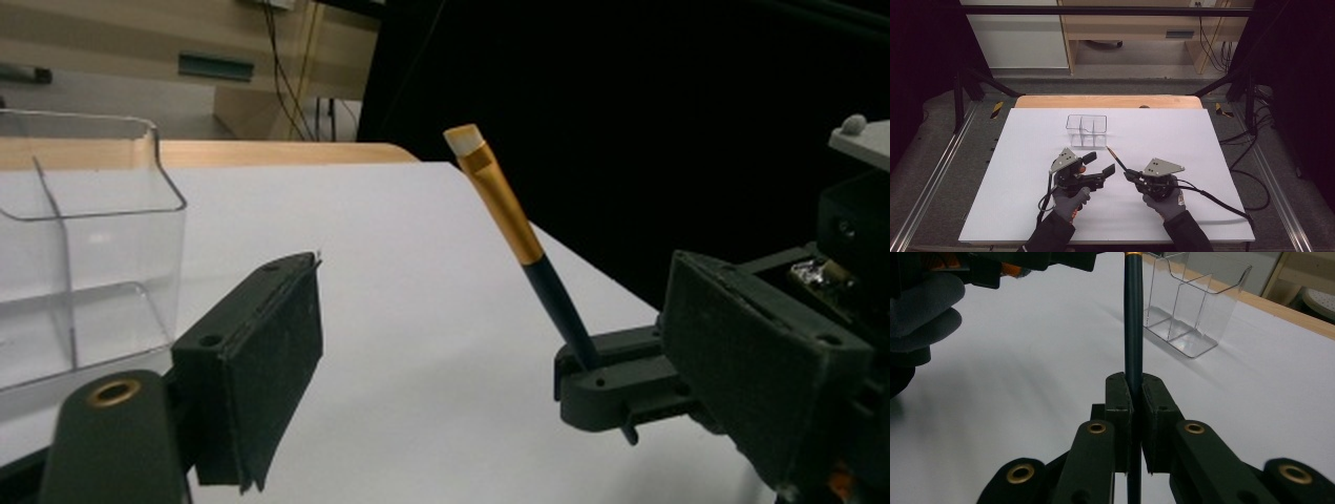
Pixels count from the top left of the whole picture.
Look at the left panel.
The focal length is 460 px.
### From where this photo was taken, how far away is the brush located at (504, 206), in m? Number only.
0.111

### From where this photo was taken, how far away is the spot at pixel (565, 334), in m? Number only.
0.141

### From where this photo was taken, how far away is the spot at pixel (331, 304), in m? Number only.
0.309

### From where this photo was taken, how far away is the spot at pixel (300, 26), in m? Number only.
1.464

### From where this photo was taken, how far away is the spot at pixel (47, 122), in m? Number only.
0.195

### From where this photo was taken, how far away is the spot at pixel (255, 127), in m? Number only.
1.770

